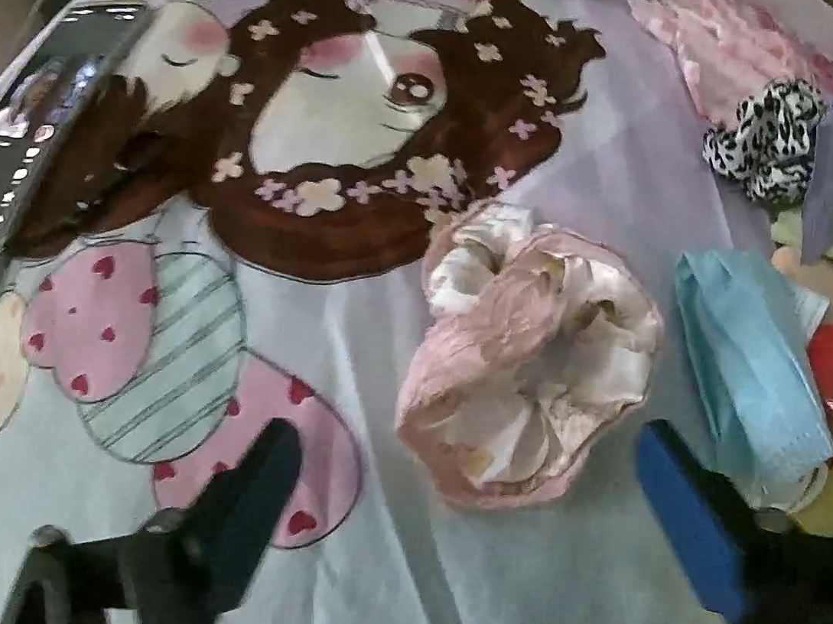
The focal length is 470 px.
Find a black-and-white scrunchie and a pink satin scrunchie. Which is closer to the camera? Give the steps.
Black-and-white scrunchie: pixel (765, 139), depth ≈ 16.2 cm
Pink satin scrunchie: pixel (529, 361), depth ≈ 11.5 cm
Compare the depths: 11.5 < 16.2
Closer: pink satin scrunchie
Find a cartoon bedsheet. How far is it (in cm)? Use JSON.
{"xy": [314, 537], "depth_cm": 11.8}
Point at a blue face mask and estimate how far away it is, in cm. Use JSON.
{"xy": [750, 361], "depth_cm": 12.2}
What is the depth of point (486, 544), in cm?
12.4
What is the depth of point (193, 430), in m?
0.12
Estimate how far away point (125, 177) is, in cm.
14.7
